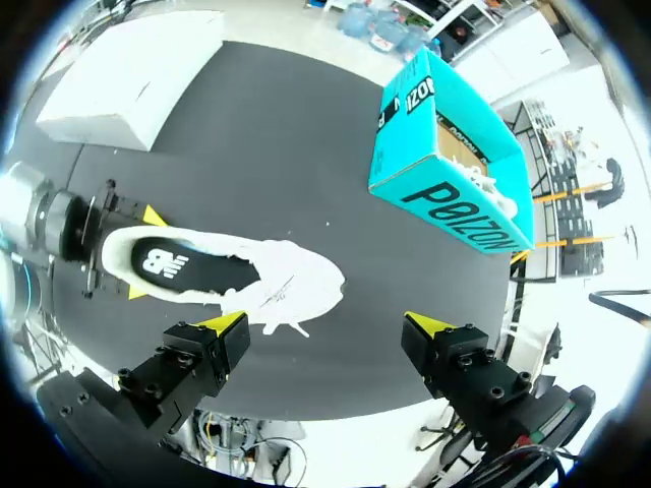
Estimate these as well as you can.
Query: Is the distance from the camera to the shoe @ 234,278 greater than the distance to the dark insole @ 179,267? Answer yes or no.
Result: yes
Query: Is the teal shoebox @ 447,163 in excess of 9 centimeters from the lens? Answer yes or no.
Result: yes
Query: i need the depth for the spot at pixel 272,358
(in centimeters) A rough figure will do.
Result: around 28 centimeters
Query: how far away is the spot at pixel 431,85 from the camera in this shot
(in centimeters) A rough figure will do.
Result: around 22 centimeters
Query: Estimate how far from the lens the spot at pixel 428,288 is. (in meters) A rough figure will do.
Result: around 0.38 meters
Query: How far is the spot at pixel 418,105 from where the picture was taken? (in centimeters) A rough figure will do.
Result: around 24 centimeters
